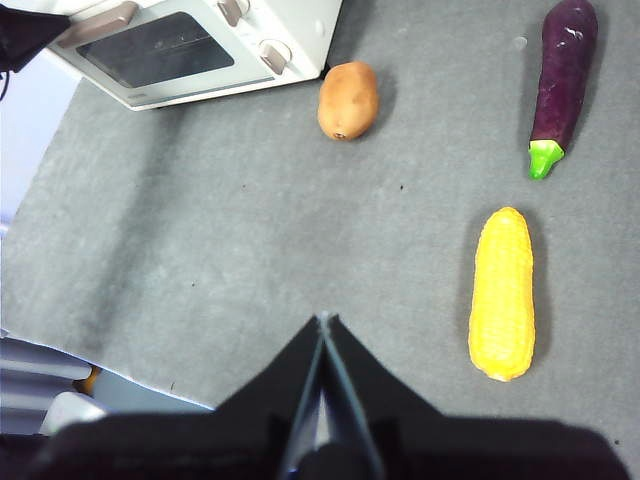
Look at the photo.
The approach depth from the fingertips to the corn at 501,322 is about 6.4 inches.
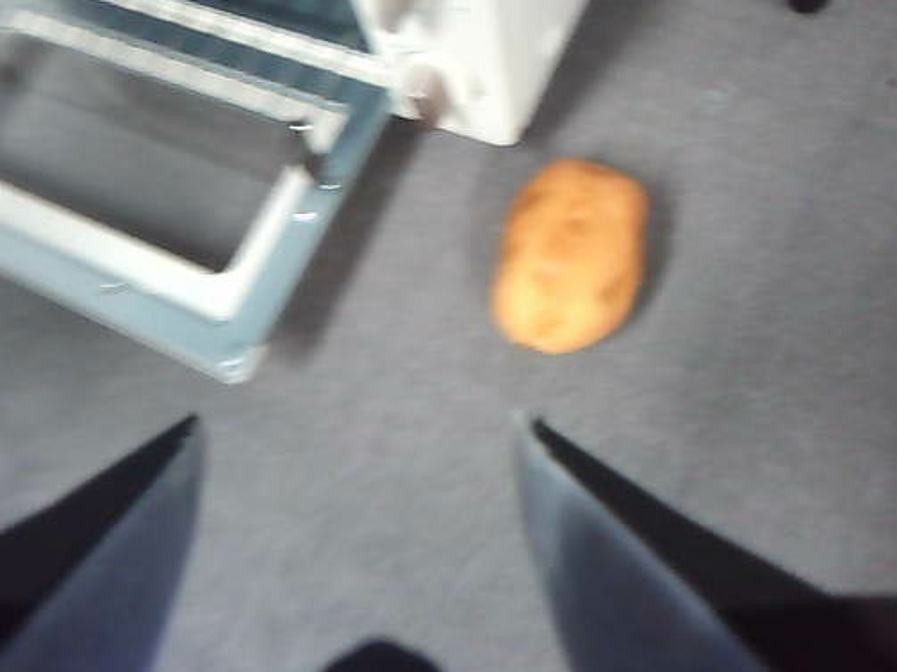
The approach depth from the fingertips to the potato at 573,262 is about 7.9 inches.
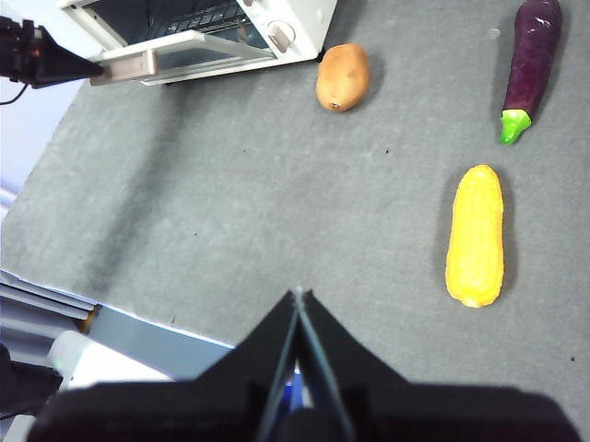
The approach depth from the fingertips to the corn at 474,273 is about 7.3 inches.
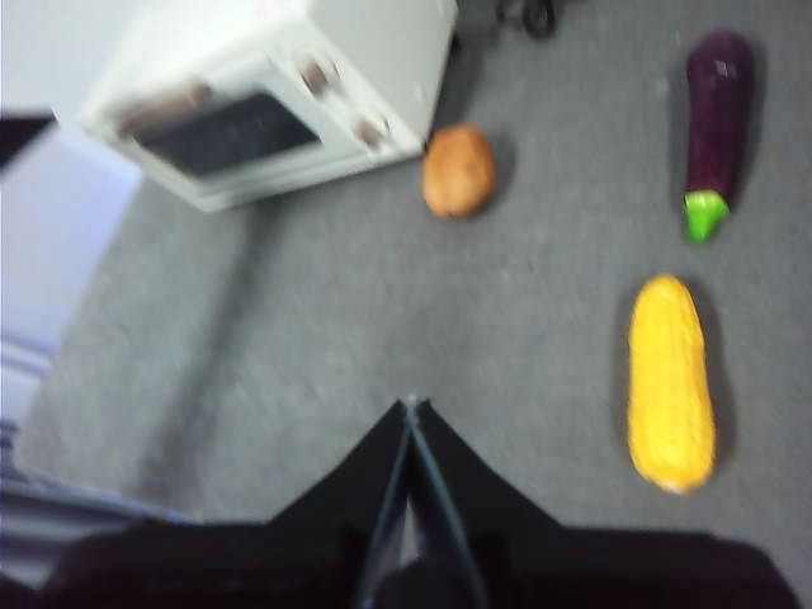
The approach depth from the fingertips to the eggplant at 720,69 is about 12.3 inches.
